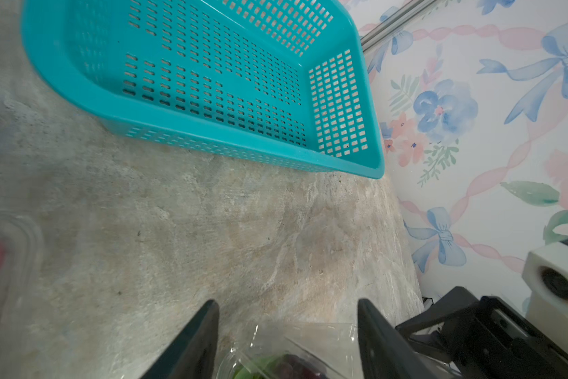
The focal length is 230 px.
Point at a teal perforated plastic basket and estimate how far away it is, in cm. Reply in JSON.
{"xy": [213, 60], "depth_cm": 28.7}
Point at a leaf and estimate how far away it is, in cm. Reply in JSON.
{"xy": [537, 194], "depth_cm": 47.6}
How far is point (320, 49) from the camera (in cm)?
38.9
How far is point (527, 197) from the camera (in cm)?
48.6
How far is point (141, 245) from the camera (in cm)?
19.5
